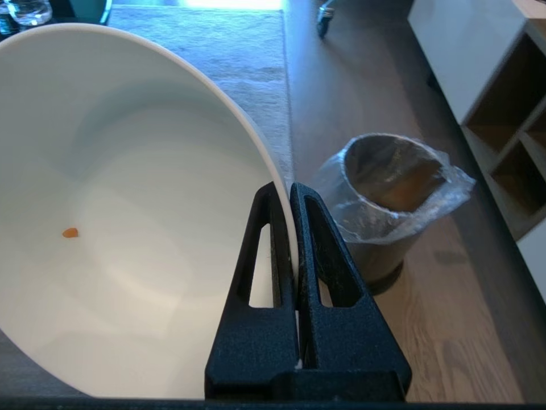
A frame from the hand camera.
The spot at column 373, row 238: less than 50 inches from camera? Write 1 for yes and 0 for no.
1
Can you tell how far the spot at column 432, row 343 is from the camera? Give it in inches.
Around 31.4 inches.
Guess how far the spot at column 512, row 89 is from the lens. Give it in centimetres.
Around 95.7 centimetres.
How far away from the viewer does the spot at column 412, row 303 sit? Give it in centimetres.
I'd estimate 85.1 centimetres.
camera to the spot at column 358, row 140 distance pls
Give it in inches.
It's 29.4 inches away.
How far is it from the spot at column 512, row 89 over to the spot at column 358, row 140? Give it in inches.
Around 20.3 inches.
